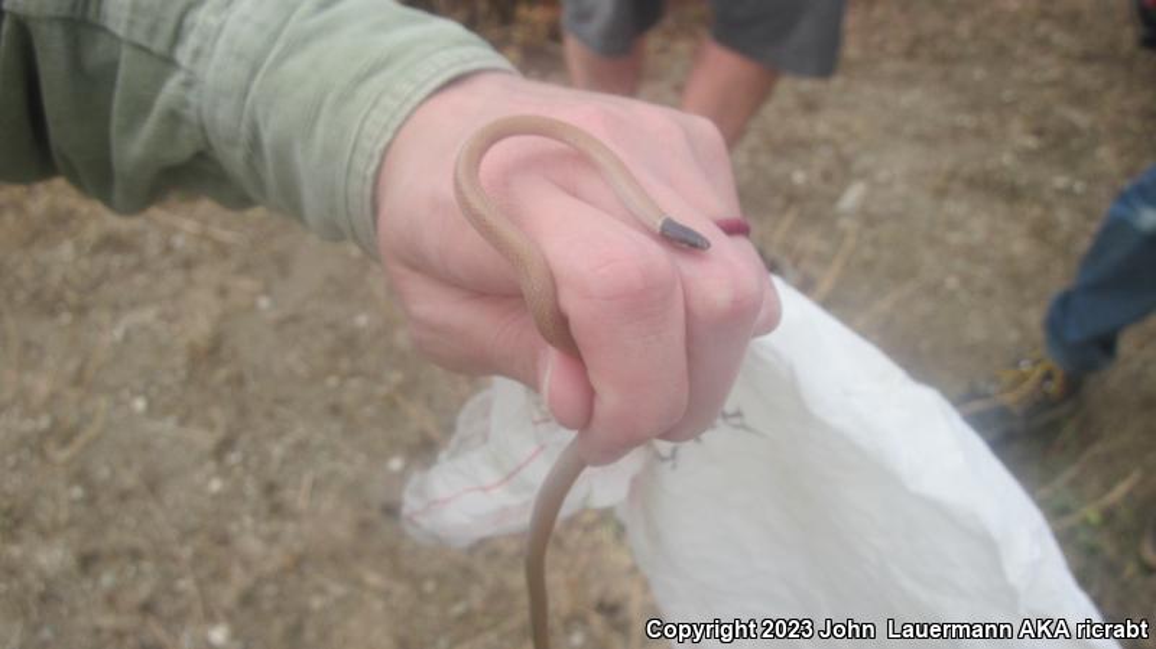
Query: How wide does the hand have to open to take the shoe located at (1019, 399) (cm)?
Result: 12.0 centimeters
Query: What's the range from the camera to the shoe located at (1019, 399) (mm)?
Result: 2230 millimeters
